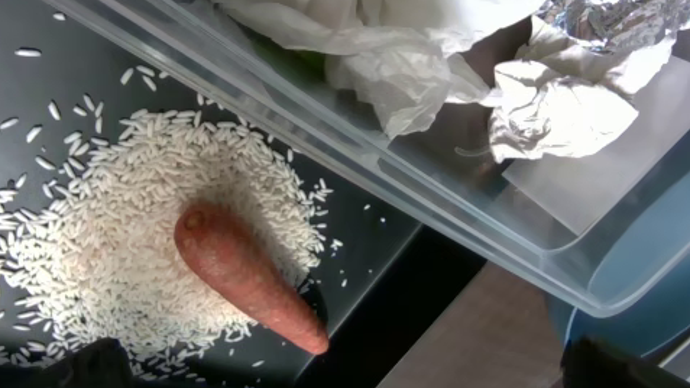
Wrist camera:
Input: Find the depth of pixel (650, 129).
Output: about 0.213 m
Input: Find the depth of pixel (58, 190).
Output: about 0.174 m
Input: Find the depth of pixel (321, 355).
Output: about 0.287 m
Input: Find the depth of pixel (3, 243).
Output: about 0.177 m
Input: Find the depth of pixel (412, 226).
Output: about 0.261 m
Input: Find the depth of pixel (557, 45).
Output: about 0.197 m
